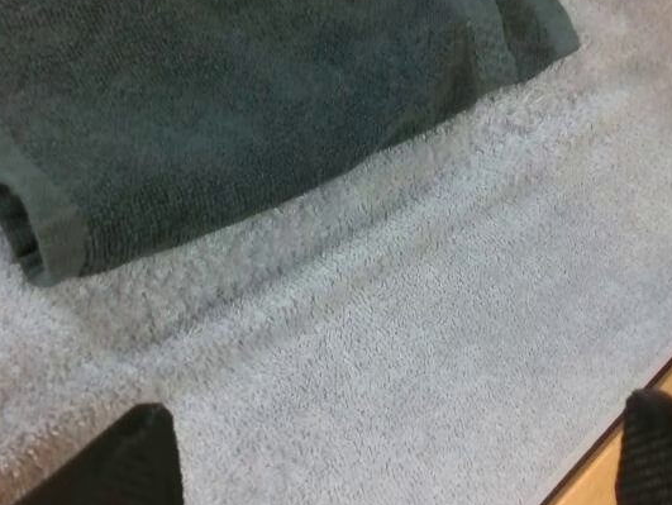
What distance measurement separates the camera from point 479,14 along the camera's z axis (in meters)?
0.35

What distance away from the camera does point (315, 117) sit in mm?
307

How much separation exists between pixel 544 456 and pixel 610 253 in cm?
11.7

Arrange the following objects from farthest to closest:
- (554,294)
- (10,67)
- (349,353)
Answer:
(554,294)
(349,353)
(10,67)

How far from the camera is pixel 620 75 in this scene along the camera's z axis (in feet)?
1.43

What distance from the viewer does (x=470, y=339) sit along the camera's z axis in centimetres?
35.1

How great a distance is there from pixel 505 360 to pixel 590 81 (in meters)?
0.17

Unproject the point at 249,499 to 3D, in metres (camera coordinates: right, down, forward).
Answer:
(-0.032, 0.091, 0.288)

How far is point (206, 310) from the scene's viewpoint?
0.958ft

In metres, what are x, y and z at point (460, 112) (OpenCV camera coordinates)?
(0.059, -0.067, 0.368)

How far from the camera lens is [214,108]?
28.8 cm

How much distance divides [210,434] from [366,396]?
2.69 inches

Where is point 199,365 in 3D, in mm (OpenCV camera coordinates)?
(-50, 42, 287)

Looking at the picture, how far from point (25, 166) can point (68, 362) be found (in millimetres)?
66

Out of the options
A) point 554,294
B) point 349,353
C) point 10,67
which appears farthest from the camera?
point 554,294

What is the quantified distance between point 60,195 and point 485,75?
8.22 inches

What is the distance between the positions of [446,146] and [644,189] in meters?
0.14

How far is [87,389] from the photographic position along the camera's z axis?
0.875 ft

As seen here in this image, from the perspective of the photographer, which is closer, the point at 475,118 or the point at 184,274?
the point at 184,274

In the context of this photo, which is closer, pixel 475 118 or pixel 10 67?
pixel 10 67

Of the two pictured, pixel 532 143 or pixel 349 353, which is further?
pixel 532 143

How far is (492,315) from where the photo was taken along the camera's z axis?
1.182ft

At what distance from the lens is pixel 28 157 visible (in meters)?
0.25
